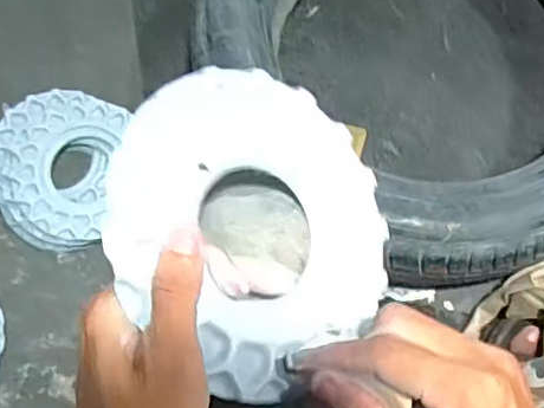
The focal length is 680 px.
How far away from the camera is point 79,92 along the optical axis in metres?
0.852

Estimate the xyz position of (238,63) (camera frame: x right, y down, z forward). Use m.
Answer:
(-0.033, -0.141, 0.701)

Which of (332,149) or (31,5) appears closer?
(332,149)

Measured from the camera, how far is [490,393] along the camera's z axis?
0.278 m

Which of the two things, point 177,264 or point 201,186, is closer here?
point 177,264

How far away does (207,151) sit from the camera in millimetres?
345

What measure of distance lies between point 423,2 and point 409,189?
347mm

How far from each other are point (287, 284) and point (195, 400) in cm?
9.1

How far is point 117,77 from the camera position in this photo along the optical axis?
87.0cm

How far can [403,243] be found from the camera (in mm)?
637

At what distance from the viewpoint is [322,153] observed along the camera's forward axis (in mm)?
384

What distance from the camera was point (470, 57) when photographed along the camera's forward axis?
0.859m

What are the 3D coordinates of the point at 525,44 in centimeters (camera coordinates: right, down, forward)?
(32.0, -20.0, 85.5)

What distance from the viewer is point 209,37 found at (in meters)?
0.703

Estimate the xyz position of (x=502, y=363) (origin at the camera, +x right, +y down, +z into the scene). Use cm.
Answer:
(10.4, 7.2, 29.4)

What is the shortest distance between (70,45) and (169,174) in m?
0.613

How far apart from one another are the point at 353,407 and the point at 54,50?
70.5 cm

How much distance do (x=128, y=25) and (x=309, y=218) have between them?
23.53 inches

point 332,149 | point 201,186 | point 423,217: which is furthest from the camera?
point 423,217

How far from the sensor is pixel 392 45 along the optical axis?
0.868 meters

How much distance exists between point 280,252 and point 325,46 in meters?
0.562

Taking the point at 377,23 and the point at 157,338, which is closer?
the point at 157,338

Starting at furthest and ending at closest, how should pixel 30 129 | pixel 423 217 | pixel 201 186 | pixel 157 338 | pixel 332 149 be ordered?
pixel 30 129, pixel 423 217, pixel 332 149, pixel 201 186, pixel 157 338
